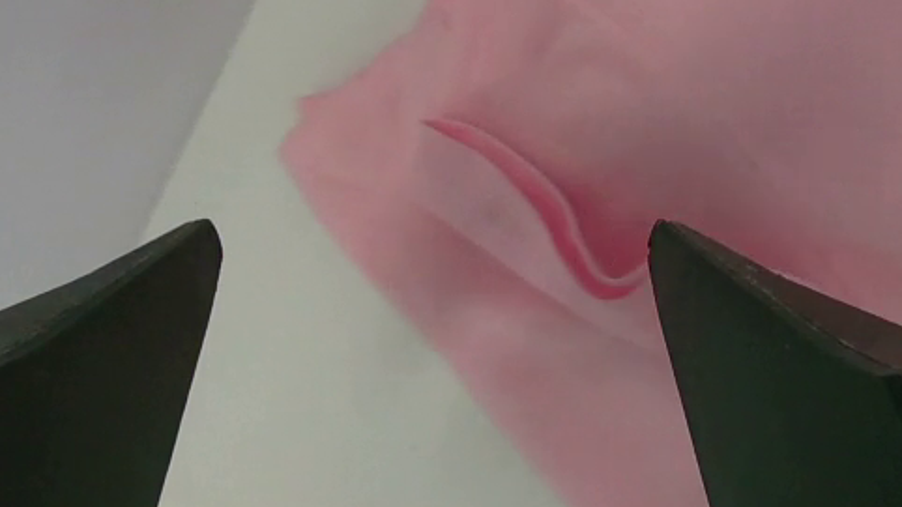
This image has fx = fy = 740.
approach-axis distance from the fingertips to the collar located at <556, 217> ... 5.0 cm.
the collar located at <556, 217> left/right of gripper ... Right.
